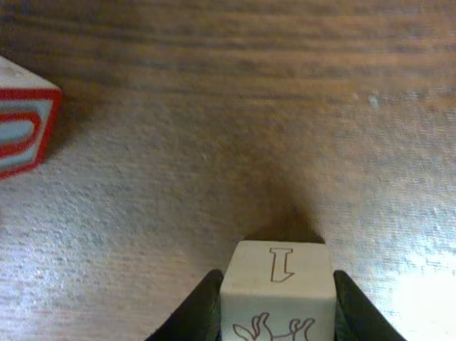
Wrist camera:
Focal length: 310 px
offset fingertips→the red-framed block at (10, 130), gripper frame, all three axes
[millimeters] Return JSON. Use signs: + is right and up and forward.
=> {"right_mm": -75, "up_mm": 45, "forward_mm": 12}
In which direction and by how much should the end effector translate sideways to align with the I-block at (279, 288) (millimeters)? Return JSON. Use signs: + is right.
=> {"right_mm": 1}
